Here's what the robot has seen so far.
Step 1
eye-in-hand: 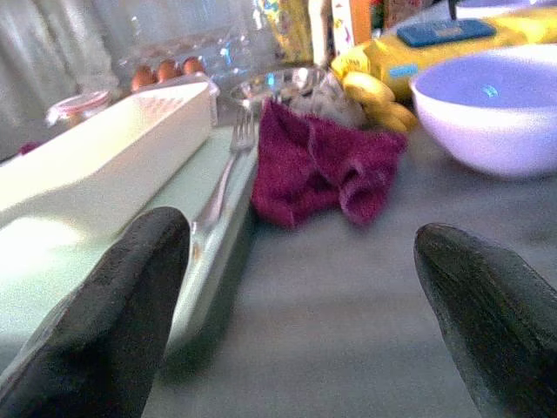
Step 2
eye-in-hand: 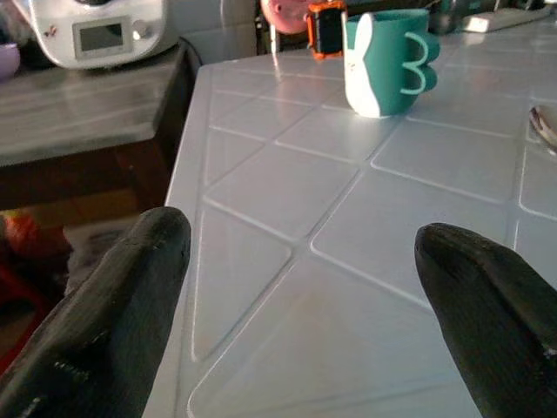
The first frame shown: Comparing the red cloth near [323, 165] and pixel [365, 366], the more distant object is the red cloth near [323, 165].
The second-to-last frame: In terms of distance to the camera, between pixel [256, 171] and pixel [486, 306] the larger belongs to pixel [256, 171].
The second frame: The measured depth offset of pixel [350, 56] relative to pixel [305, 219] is 4.3 in.
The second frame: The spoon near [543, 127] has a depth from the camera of 11.0 in.
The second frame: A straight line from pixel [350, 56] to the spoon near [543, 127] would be 7.1 in long.
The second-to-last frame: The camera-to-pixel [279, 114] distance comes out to 11.3 in.
